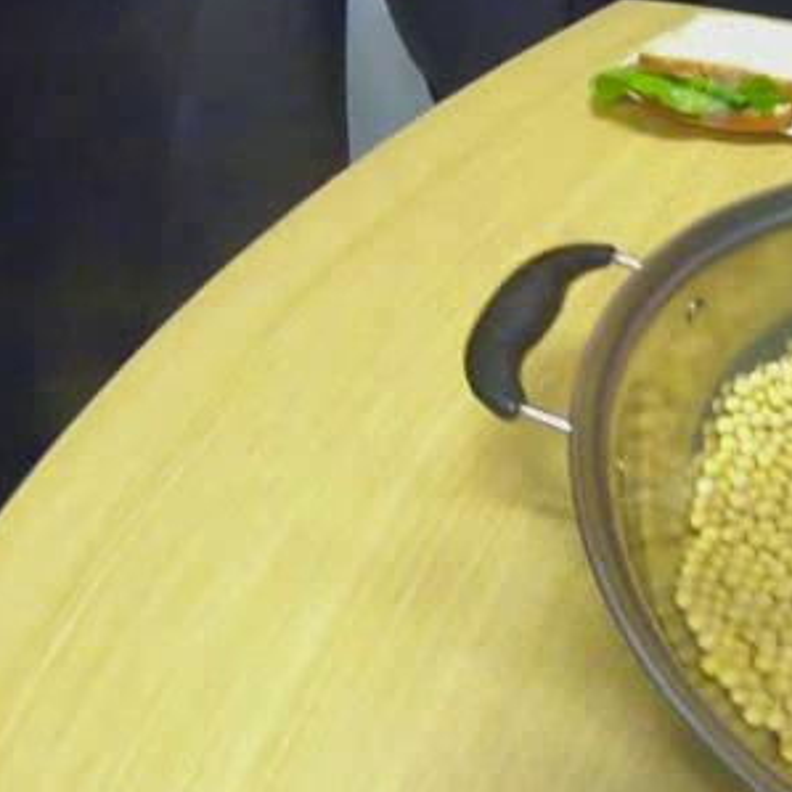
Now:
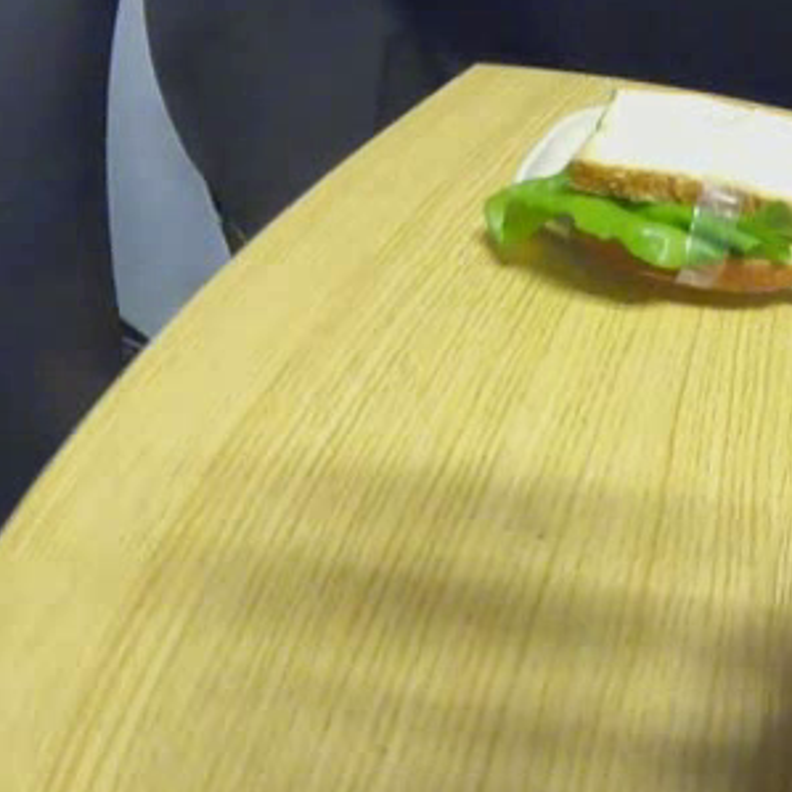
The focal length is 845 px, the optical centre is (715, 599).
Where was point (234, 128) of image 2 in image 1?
[448, 39]
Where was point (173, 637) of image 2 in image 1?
[349, 282]
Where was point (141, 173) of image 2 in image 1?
[374, 67]
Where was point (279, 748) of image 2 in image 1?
[391, 329]
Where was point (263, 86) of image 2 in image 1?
[470, 10]
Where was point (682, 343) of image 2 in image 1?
[695, 161]
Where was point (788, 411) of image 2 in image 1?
hidden
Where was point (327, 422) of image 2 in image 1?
[465, 194]
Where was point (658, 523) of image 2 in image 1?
hidden
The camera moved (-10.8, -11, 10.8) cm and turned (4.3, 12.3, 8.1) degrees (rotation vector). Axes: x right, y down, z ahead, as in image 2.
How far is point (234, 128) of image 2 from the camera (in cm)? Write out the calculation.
Match in image 1: (448, 39)
Lens distortion: too large to triangulate
Depth ≈ 43.9 cm
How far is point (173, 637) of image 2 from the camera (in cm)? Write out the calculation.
Match in image 1: (349, 282)
Lens distortion: too large to triangulate
Depth ≈ 16.8 cm
